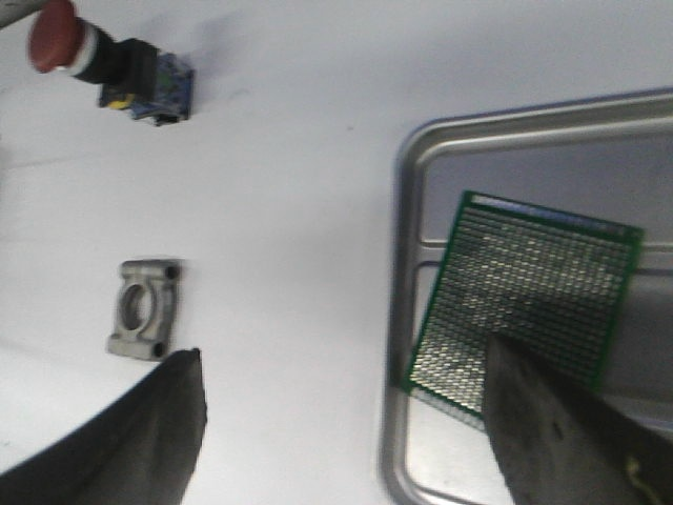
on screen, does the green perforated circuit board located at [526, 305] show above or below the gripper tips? above
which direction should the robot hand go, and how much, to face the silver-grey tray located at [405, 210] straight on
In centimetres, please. 2.5 centimeters right, 0.9 centimeters up
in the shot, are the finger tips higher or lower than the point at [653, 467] higher
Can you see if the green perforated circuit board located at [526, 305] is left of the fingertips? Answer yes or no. no
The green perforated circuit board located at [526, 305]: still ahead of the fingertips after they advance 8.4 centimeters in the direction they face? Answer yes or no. no
